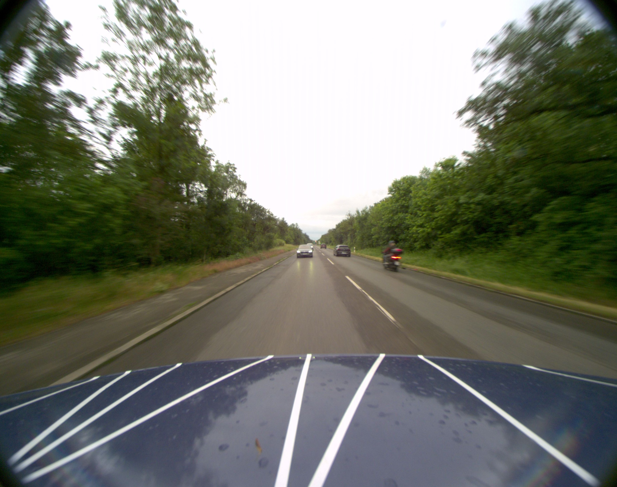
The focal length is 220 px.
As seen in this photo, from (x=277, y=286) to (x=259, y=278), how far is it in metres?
2.63

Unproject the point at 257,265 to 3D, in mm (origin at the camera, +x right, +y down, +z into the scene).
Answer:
(-3829, 1433, 15800)

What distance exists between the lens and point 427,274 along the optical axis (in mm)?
11144

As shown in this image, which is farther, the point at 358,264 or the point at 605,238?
the point at 358,264

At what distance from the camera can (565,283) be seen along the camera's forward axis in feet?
25.5

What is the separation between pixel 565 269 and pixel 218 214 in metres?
17.1

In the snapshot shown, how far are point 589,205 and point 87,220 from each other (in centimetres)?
1743

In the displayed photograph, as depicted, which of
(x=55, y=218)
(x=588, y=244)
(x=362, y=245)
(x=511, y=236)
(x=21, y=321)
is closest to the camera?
(x=21, y=321)

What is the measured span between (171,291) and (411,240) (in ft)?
71.4

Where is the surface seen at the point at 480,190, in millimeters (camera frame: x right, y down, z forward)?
(11470, -3723, 14569)

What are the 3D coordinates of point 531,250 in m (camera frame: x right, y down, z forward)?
(10.08, 0.21, 9.84)

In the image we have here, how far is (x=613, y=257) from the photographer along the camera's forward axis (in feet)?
20.7

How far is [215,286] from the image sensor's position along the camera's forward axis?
8352 mm

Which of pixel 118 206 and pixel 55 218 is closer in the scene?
pixel 55 218

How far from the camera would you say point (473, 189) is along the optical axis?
15375 mm

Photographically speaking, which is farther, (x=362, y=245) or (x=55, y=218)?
(x=362, y=245)

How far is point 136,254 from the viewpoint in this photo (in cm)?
776

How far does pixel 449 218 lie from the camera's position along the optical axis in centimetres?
1524

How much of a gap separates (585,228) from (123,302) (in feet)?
50.6

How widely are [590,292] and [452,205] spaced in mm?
8634

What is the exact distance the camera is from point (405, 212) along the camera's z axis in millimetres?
24831

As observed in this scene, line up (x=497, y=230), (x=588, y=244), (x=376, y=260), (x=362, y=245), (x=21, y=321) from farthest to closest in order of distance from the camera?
(x=362, y=245) > (x=376, y=260) > (x=497, y=230) > (x=588, y=244) > (x=21, y=321)

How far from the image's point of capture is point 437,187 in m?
18.5
